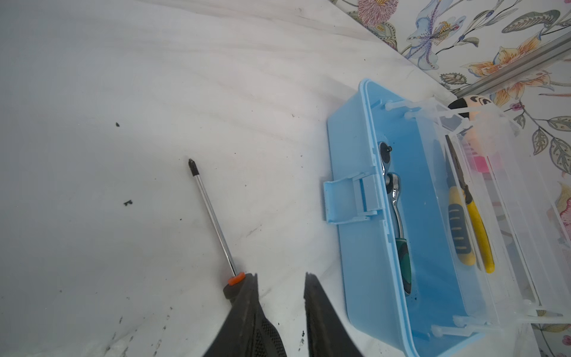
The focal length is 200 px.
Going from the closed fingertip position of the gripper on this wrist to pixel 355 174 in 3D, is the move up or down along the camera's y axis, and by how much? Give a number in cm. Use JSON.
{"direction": "up", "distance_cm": 5.0}

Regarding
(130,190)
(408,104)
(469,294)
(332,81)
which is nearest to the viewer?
(130,190)

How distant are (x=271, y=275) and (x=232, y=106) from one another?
0.168 metres

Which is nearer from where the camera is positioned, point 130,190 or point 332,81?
point 130,190

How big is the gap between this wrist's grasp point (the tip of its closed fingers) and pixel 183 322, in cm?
10.4

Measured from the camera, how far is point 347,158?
23.9cm

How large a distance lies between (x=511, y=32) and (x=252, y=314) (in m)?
0.808

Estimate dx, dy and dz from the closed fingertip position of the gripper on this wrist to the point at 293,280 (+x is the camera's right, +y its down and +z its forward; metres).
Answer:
(0.012, 0.049, 0.104)

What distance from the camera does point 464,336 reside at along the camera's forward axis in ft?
0.629

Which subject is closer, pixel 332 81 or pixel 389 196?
pixel 389 196

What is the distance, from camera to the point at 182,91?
7.78 inches

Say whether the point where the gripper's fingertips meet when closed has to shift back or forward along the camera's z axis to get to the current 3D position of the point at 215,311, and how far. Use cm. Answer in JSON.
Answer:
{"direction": "forward", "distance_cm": 6.5}

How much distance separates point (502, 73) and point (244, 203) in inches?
33.29

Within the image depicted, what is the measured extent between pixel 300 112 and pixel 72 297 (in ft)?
0.848

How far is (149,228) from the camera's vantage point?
0.504 ft

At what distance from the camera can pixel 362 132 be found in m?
0.221

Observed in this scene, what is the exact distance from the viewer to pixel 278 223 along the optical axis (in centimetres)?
20.7

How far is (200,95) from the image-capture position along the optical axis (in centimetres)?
20.6

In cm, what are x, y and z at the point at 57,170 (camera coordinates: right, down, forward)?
(-15.6, -0.2, 13.8)

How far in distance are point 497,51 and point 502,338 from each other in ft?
2.107

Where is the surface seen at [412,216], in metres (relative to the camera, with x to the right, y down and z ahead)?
(0.193, 0.059, 0.298)

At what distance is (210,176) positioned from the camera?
7.38 inches

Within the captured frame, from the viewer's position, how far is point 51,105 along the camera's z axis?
0.146m

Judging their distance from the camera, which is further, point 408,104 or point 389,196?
point 389,196

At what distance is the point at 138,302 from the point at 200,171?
10.0cm

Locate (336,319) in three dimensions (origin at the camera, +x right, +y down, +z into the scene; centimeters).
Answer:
(1.8, 4.6, 6.8)

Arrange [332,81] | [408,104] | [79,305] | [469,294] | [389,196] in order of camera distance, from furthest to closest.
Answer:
[332,81] > [389,196] > [408,104] > [469,294] > [79,305]
